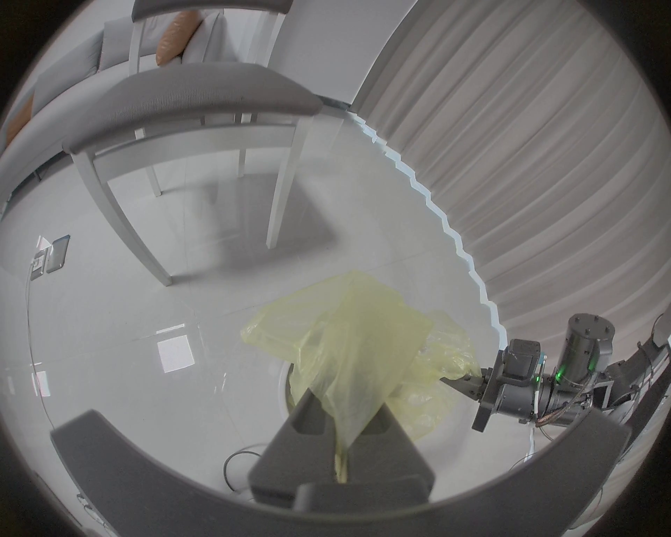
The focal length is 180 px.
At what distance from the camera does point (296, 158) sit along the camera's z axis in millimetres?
311

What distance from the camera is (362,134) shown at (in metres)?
1.429

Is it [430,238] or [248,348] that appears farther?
[430,238]

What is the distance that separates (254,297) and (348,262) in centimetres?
35.2

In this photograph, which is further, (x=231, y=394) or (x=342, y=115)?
(x=342, y=115)

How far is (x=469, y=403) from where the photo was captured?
0.609m

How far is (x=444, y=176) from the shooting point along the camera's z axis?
1157 mm

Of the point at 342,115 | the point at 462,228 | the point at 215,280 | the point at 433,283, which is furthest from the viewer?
the point at 342,115

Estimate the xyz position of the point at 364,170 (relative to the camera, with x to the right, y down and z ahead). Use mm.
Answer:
(176, -640, 1073)

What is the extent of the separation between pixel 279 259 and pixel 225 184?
399 mm

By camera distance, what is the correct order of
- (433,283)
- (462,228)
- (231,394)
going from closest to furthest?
(231,394)
(433,283)
(462,228)

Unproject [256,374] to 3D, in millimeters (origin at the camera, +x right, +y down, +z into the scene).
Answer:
(-205, 266, 400)

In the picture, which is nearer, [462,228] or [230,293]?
[230,293]

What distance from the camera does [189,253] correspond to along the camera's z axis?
45.1 centimetres

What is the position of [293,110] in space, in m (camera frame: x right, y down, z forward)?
(-0.062, -0.224, 0.200)

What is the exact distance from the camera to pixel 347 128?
136.8 cm

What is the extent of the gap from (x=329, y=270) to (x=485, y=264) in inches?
43.97

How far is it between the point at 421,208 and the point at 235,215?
1.140m

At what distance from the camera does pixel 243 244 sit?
1.768 feet

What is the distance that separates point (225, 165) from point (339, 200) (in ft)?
1.773

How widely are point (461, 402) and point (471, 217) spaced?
112.5cm

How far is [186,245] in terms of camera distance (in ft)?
1.495

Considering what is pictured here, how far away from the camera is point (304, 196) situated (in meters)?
0.739
